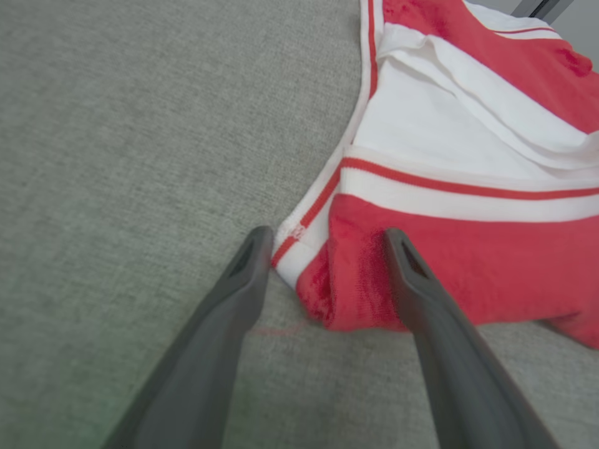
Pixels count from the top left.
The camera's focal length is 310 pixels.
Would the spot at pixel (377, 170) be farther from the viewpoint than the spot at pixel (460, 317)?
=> yes
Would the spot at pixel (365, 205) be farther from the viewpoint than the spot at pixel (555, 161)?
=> no
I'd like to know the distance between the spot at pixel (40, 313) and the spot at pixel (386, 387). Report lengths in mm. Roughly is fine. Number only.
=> 97
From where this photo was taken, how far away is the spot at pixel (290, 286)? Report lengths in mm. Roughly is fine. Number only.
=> 99
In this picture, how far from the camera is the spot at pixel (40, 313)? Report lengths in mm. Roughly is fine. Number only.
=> 86
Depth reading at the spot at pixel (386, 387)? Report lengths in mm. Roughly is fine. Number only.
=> 92
